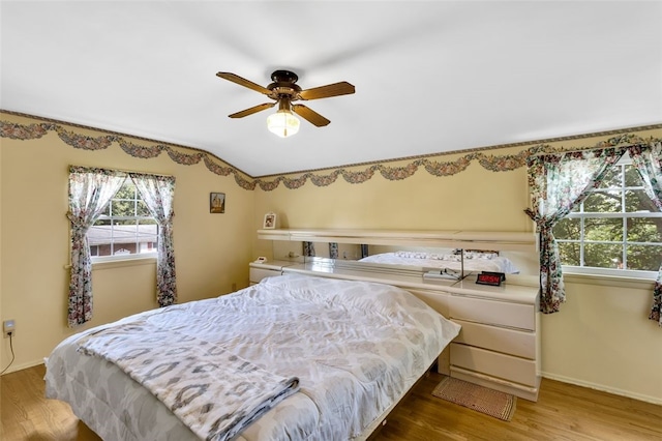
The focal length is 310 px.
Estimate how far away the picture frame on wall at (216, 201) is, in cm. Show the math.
Edge pixels: (217, 192), (217, 213)
True size ≈ 31.2 cm
Size in the image = 213 - 192 = 21 px
Depth = focal length * true size / size in the image = 310 * 31.2 / 21 = 460.6 cm
